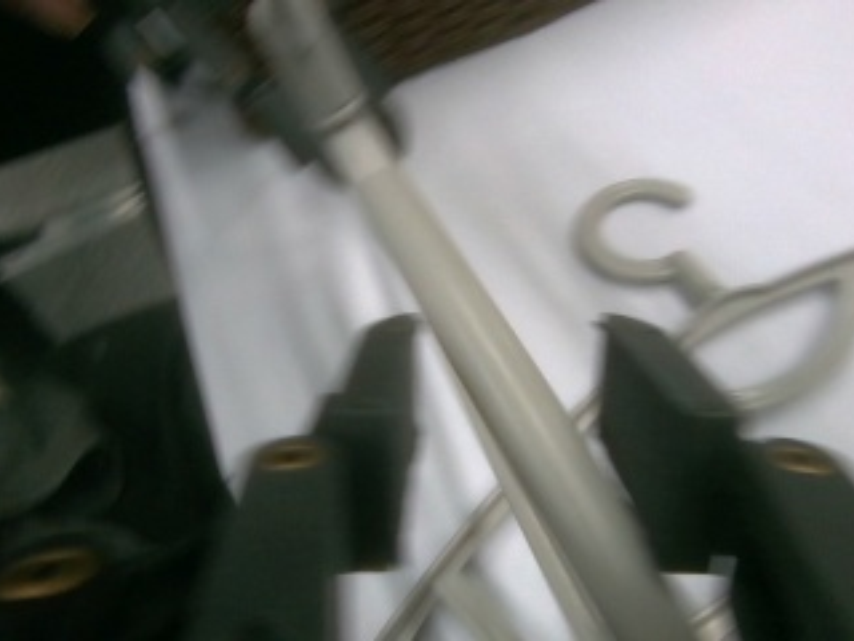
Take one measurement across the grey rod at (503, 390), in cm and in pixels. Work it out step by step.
Physical size ≈ 1.2 cm
Edge pixels: (478, 406), (537, 370)
Size in the image = sqrt((537 - 478)^2 + (406 - 370)^2) = 69 px
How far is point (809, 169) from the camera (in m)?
0.285
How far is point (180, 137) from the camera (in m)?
0.374
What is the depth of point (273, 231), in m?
0.321
